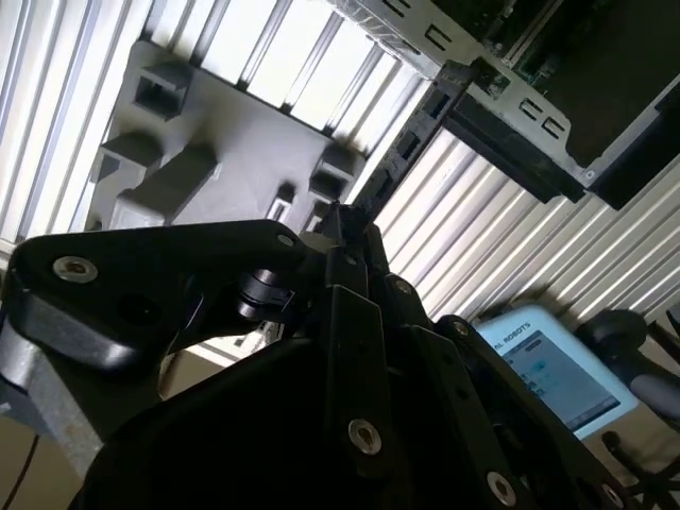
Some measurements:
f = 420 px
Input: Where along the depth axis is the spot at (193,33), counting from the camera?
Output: about 32.3 cm
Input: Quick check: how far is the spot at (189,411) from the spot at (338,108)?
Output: about 32.4 cm
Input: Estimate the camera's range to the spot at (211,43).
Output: about 32.7 cm
